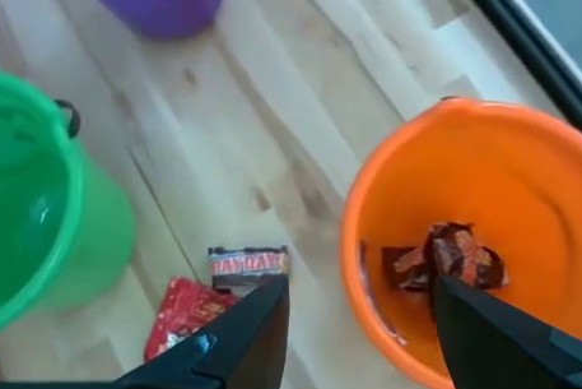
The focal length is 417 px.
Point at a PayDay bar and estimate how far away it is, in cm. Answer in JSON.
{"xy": [246, 266], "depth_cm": 33.8}
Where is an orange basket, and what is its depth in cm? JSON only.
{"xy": [502, 230], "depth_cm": 32.6}
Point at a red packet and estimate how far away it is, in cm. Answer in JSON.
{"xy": [182, 313], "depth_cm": 34.7}
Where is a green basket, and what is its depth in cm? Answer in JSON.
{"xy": [4, 191], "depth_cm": 34.1}
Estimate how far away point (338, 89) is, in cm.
39.0
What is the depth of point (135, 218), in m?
0.370
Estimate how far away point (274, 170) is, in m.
0.376
